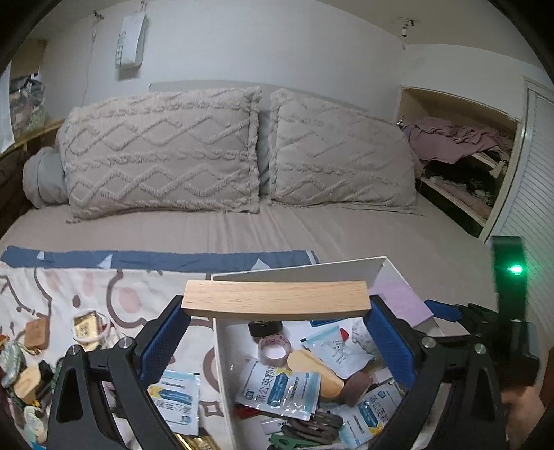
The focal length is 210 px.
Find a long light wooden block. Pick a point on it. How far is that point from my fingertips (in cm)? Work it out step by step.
Where the fingertips would meet: pixel (274, 293), depth ≈ 13.1 cm
Long light wooden block: pixel (245, 300), depth ≈ 9.9 cm
Forward = object depth − fingertip depth = 9.9 − 13.1 = -3.2 cm
Right of the fingertips ≈ -1.4 cm
Down from the fingertips ≈ -0.4 cm
Total distance = √(forward² + right² + down²) = √((-3.2)² + (-1.4)² + (-0.4)²) = 3.5 cm
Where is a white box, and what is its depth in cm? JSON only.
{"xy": [235, 342], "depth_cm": 28.0}
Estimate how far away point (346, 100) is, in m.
0.940
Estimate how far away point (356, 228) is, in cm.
61.1
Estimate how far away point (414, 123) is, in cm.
91.8
